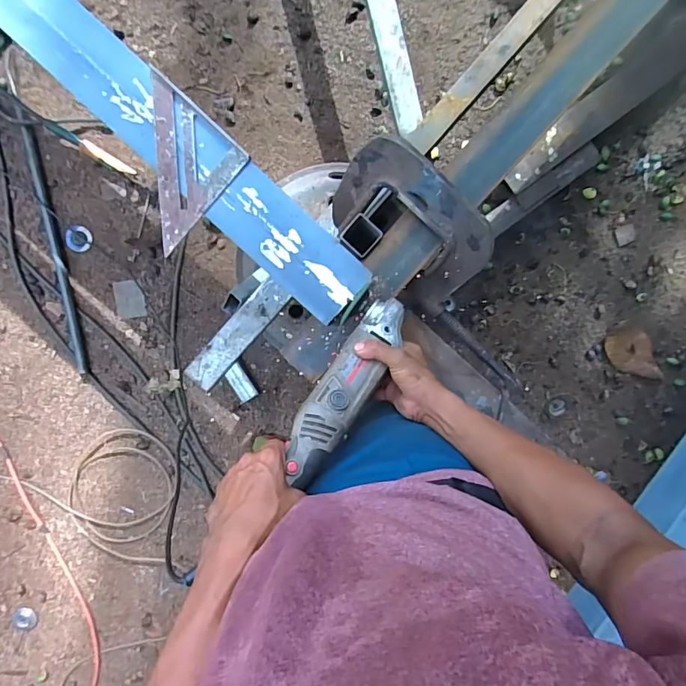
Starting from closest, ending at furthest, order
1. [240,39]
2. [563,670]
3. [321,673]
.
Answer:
[563,670] < [321,673] < [240,39]

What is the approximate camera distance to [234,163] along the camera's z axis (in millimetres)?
621

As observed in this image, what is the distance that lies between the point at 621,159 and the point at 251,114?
1073 mm

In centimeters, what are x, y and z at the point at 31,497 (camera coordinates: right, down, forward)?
(-94.1, 46.6, 138.3)

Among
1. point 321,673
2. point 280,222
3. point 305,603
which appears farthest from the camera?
point 280,222

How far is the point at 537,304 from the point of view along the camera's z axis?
4.387 ft

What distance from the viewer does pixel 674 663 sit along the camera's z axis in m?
0.184

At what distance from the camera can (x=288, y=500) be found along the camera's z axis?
1.531 feet

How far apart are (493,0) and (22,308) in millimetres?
1611

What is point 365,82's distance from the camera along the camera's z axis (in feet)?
4.243

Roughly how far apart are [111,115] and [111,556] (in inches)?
51.82

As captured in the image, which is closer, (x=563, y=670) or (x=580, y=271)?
(x=563, y=670)

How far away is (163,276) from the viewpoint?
1.336 m

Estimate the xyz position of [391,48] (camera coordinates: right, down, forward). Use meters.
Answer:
(0.106, -0.648, 1.009)

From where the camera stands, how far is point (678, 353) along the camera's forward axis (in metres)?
1.325

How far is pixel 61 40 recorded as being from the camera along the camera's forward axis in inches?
24.35

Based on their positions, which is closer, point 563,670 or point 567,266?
point 563,670

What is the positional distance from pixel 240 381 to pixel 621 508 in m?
1.111

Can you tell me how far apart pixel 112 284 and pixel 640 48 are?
1.634 metres

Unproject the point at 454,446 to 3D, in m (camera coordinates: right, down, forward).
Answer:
(0.124, 0.115, 0.510)

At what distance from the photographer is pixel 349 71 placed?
1.292 m

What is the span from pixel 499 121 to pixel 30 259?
129.9 centimetres
